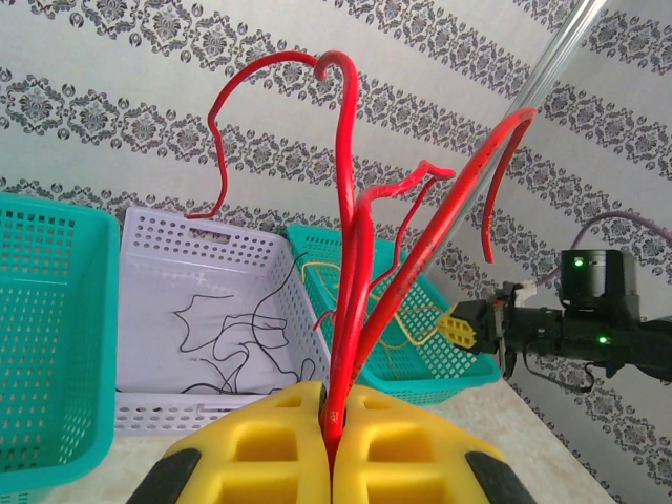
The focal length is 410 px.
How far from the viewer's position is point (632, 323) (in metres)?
0.41

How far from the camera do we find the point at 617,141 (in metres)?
0.73

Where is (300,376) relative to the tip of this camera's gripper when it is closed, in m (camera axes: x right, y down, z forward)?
(-0.039, 0.129, 0.465)

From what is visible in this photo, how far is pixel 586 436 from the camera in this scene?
0.75 metres

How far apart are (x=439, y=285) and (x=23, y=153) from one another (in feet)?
2.81

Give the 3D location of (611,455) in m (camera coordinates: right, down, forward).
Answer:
(0.498, 0.352, 0.719)

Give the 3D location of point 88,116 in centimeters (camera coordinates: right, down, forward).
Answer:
(-29.9, -17.3, 50.8)

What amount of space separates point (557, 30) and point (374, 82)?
1.369 ft

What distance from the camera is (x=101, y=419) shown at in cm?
31.9

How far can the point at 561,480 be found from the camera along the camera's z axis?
0.64m

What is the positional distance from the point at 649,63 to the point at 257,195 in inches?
27.83

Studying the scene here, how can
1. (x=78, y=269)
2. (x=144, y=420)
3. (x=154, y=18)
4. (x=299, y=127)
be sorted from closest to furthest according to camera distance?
1. (x=144, y=420)
2. (x=154, y=18)
3. (x=78, y=269)
4. (x=299, y=127)

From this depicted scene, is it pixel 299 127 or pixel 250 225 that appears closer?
pixel 299 127

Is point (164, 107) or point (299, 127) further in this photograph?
point (299, 127)

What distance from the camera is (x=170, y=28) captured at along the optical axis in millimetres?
493

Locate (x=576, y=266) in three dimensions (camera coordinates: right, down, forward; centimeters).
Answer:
(25.8, 1.1, 42.6)

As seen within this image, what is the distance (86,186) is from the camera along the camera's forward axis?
1.834ft

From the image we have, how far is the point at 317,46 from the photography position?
23.37 inches

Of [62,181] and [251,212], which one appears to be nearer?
[62,181]

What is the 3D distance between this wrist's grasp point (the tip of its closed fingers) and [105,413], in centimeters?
30.5

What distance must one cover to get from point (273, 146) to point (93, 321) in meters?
0.38

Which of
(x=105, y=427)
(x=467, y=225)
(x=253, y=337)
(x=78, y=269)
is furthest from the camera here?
(x=467, y=225)

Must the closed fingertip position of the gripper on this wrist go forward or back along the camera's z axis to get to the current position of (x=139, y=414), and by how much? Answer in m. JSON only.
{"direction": "forward", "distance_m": 0.300}

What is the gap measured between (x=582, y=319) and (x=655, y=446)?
16.85 inches

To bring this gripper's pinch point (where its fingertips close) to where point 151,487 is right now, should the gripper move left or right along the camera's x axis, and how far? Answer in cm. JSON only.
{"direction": "left", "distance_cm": 2.5}

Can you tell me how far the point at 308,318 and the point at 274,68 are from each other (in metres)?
0.36

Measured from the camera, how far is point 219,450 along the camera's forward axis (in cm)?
6.4
